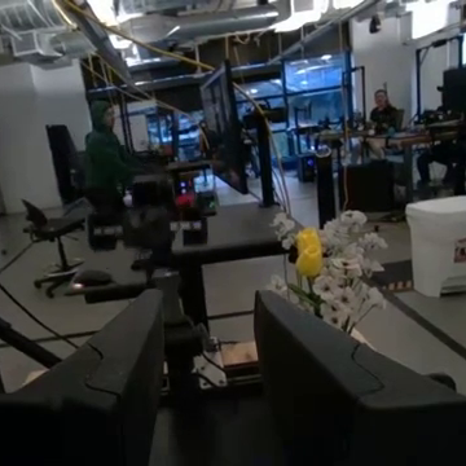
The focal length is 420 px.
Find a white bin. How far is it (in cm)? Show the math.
Pixel: (451, 246)
Edge pixels: (445, 196), (455, 292)
Size in the image = sqrt((455 - 445)^2 + (292 - 196)^2) = 97 px
True size ≈ 63.5 cm
Depth = focal length * true size / size in the image = 420 * 63.5 / 97 = 274.9 cm
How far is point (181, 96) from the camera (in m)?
5.73
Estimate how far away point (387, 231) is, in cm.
417.9
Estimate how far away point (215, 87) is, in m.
1.34
